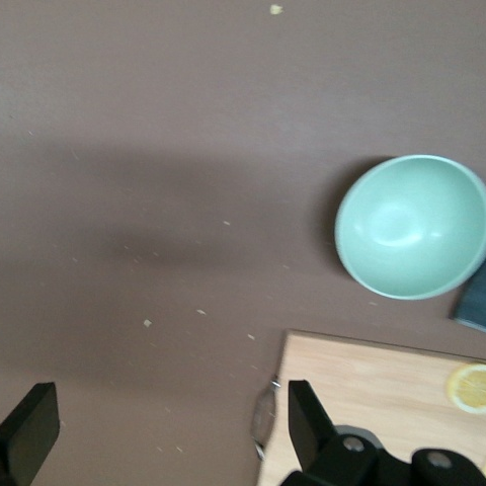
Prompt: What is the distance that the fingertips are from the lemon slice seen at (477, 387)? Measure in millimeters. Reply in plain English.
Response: The gap from the gripper tips to the lemon slice seen at (477, 387) is around 413 millimeters.

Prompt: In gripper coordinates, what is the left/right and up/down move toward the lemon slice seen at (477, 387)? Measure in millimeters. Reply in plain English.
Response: The in-plane displacement from the gripper axis to the lemon slice seen at (477, 387) amounts to 313 millimeters right and 123 millimeters down.

